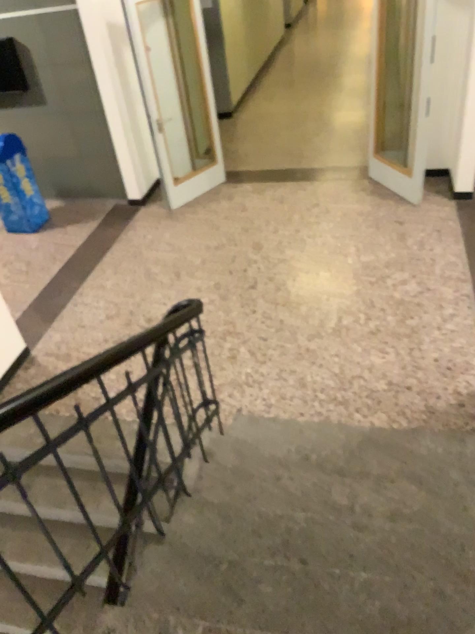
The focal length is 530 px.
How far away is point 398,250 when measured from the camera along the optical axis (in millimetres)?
4887

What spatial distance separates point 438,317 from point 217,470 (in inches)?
90.5

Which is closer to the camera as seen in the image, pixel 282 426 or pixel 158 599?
pixel 158 599

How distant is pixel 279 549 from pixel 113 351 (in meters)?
1.01

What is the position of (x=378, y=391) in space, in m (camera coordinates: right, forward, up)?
(0.95, 3.56, -0.54)

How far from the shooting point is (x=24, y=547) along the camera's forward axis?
2.99 m

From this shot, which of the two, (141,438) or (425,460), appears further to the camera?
(425,460)

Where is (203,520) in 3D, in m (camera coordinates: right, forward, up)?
(-0.14, 2.28, -0.90)

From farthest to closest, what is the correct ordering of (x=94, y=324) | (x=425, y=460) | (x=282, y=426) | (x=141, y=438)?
(x=94, y=324), (x=282, y=426), (x=425, y=460), (x=141, y=438)

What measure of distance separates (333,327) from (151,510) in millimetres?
2292

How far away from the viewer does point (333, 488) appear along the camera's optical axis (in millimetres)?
2484

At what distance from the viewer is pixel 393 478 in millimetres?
2553

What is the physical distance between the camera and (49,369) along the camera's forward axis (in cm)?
409

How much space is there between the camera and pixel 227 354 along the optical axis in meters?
4.05

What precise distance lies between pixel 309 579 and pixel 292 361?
2.10m

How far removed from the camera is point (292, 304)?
4453mm

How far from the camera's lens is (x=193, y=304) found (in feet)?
8.88

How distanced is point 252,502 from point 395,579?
0.71m

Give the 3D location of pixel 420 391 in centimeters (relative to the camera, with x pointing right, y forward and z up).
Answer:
(122, 351, -53)

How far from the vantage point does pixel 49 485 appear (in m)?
3.30

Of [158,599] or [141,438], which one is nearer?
[158,599]

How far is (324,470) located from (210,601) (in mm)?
992

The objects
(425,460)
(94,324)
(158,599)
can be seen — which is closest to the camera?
(158,599)
